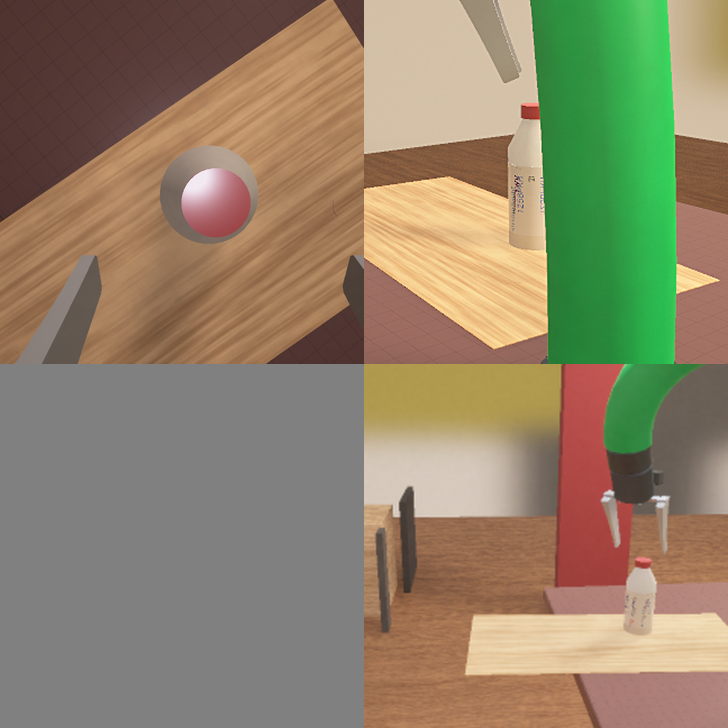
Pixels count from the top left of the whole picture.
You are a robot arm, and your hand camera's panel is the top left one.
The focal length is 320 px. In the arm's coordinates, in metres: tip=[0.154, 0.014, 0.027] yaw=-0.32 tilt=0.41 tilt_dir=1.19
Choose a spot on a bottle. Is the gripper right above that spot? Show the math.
Bottle: pixel (208, 194)
Going straight down, the gripper lands at: (211, 236)
Offset right in the picture ≈ -0.003 m
Offset up in the picture ≈ 0.025 m
Picture right, in the arm's axes = (cos(yaw), sin(yaw)) = (cos(-0.32), sin(-0.32)) = (0.949, -0.315)
Picture up, in the arm's axes = (-sin(yaw), cos(yaw)) = (0.315, 0.949)
Move = offset right * picture right + offset up * picture up = -0.003 * (0.949, -0.315) + 0.025 * (0.315, 0.949) = (0.005, 0.025) m
New position = tip + move = (0.154, 0.014) + (0.005, 0.025) = (0.159, 0.039) m
Length of the move = sqrt(0.005^2 + 0.025^2) = 0.025 m
Lined up (within 0.02 m)? 0.025 >= 0.02, so no
